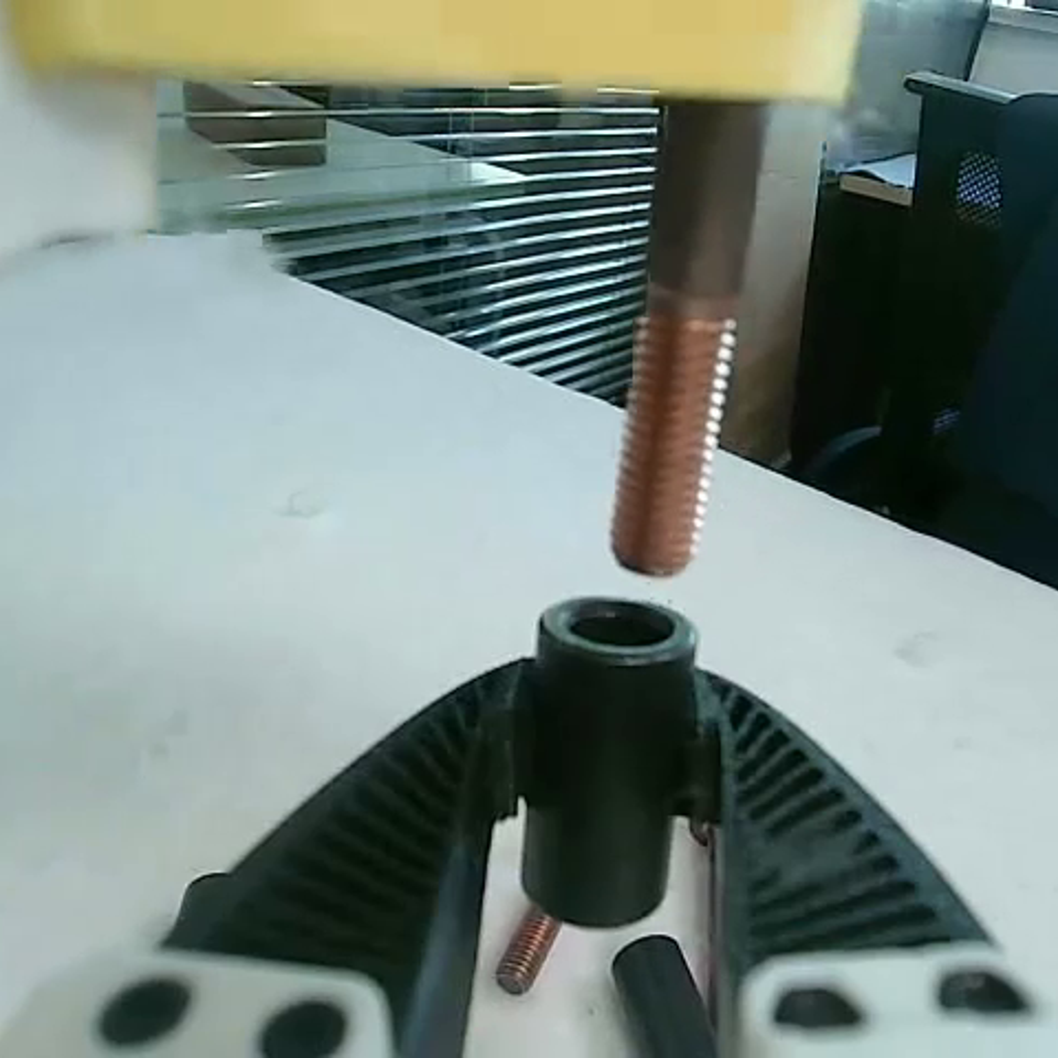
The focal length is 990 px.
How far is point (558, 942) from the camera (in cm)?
25.5
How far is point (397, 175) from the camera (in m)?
1.07
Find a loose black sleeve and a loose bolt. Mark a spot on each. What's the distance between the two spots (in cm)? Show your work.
Loose black sleeve: at (660, 968), depth ≈ 23.7 cm
Loose bolt: at (527, 946), depth ≈ 24.7 cm
Gap in the image plane ≈ 3.2 cm
Depth gap = 24.7 - 23.7 = 1.0 cm
Distance = √(gap in the image plane² + depth gap²) = √(3.2² + 1.0²) = 3.4 cm
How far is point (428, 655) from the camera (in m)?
0.34
